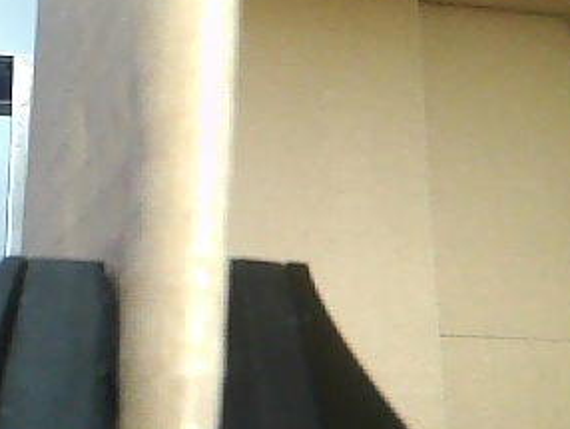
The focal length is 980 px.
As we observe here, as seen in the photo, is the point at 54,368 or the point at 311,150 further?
the point at 311,150

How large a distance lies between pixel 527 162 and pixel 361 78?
69mm

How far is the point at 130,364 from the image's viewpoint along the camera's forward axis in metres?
0.094

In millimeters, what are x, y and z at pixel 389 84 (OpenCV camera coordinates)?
(38, -48, 368)

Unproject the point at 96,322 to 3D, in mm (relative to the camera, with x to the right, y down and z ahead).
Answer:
(-19, 11, 99)

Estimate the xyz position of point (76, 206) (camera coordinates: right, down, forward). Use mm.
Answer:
(-29, -1, 135)

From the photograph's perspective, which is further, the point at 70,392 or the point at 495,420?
the point at 495,420

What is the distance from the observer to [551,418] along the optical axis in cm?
36.8

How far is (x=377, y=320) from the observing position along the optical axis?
0.348 metres

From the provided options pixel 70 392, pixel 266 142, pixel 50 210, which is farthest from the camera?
pixel 266 142

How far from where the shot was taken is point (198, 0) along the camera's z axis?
3.74 inches

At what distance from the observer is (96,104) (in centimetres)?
12.6

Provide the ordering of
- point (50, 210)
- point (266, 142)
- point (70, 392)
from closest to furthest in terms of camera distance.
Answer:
point (70, 392) < point (50, 210) < point (266, 142)

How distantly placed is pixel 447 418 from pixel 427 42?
0.135 m

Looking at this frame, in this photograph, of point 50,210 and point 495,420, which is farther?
point 495,420

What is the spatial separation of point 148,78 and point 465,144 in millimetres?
290

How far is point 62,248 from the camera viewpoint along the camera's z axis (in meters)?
0.143

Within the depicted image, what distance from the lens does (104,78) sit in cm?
12.0

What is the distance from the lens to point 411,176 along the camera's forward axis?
0.364m

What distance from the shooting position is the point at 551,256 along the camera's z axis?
0.379 meters

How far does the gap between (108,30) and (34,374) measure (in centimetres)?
4.7

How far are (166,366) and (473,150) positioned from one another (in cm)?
29.9

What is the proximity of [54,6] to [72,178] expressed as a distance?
48 mm
